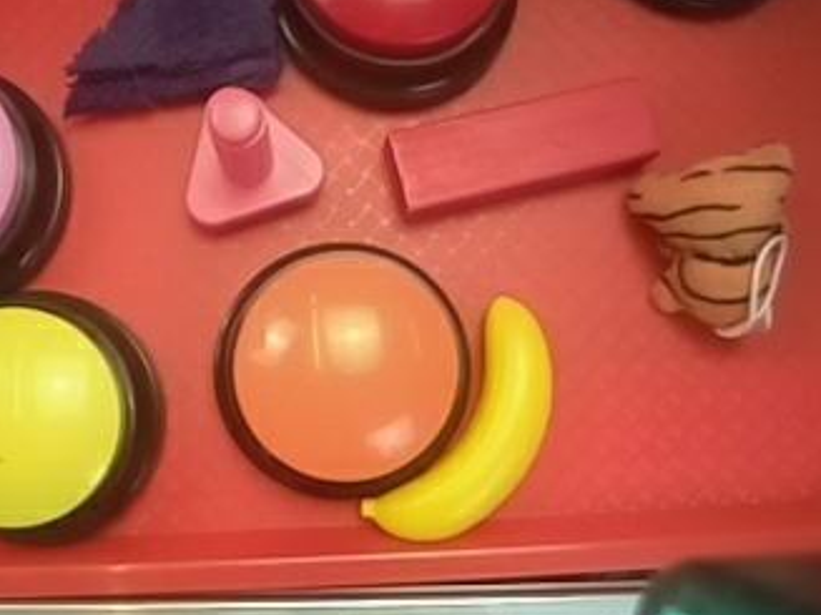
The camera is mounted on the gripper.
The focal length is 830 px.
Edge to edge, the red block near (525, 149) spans 1.2 in.
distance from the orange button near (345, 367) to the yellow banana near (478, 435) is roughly 2.0 in
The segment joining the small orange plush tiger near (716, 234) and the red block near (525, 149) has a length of 2.7 in.
